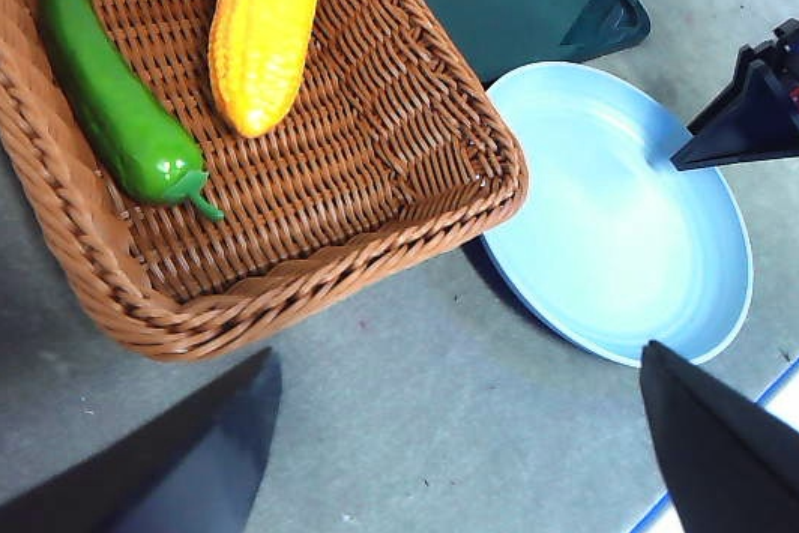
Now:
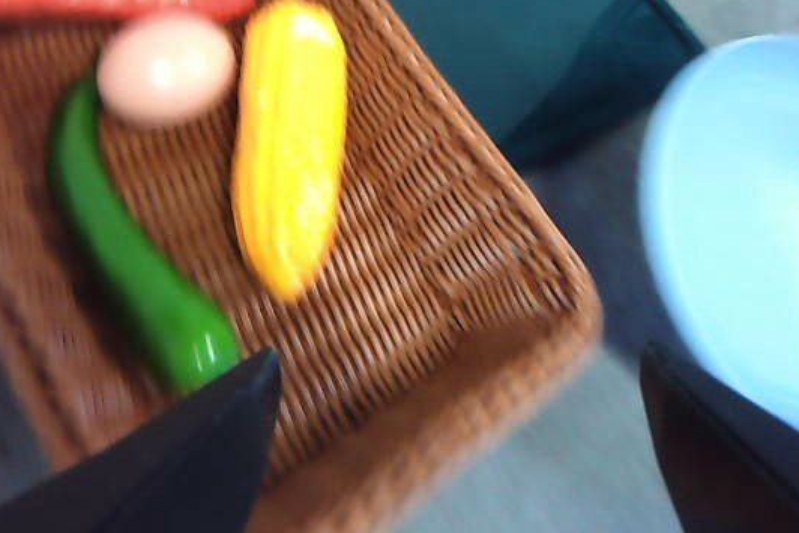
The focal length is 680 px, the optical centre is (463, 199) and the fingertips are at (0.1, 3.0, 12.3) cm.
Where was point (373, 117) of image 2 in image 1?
[341, 9]
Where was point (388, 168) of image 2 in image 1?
[351, 57]
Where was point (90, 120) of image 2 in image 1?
out of view
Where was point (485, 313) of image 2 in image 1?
[428, 184]
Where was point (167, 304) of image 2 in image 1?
[144, 119]
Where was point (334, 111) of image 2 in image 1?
out of view
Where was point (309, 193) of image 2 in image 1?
[279, 49]
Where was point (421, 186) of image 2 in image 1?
[380, 73]
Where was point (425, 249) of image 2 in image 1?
[379, 130]
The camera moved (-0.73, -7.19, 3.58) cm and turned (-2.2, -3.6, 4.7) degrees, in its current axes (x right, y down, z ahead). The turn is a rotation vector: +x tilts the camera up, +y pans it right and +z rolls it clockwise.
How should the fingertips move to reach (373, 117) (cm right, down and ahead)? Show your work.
Same point in image 1: (341, 9)
Lens distortion: small
Without the rotation = (341, 9) rotated by (2.2, 3.6, -4.7) degrees = (367, -8)
Shift in y = -8 − 117 = -125 px
Pixels from centre = -8 − 199 = -207 px
Depth = (focal length × move down − pixels from centre × move ahead) ÷ shift = (680 × (-7.19) − (-207) × 3.58) ÷ (-125) = (-4889.2 − (-741.06)) ÷ (-125) = -4148.14 ÷ (-125) = 33.2 cm
Right of the camera = (x − centre x) × depth ÷ focal length = (373 − 463) × 33.2 ÷ 680 = -4.4 cm
Down from the camera = (y − centre y) × depth ÷ focal length = (117 − 199) × 33.2 ÷ 680 = -4.0 cm
From the fingertips = (right, down, depth) − fingertips = (-4.4, -4.0, 33.2) − (0.1, 3.0, 12.3) = (-4.5, -7.0, 20.9) cm
Would closing now pinch that exact spot? no
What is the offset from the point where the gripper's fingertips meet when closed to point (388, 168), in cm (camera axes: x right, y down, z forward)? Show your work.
Same point in image 1: (351, 57)
Lens distortion: small
Without the rotation = (351, 57) rotated by (2.2, 3.6, -4.7) degrees = (381, 39)
Shift in y = 39 − 168 = -129 px
Pixels from centre = 39 − 199 = -160 px
Depth = (focal length × move down − pixels from centre × move ahead) ÷ shift = (680 × (-7.19) − (-160) × 3.58) ÷ (-129) = (-4889.2 − (-572.8)) ÷ (-129) = -4316.4 ÷ (-129) = 33.5 cm
Right of the camera = (x − centre x) × depth ÷ focal length = (388 − 463) × 33.5 ÷ 680 = -3.7 cm
Down from the camera = (y − centre y) × depth ÷ focal length = (168 − 199) × 33.5 ÷ 680 = -1.5 cm
From the fingertips = (right, down, depth) − fingertips = (-3.7, -1.5, 33.5) − (0.1, 3.0, 12.3) = (-3.8, -4.5, 21.2) cm
Would closing now pinch that exact spot? no
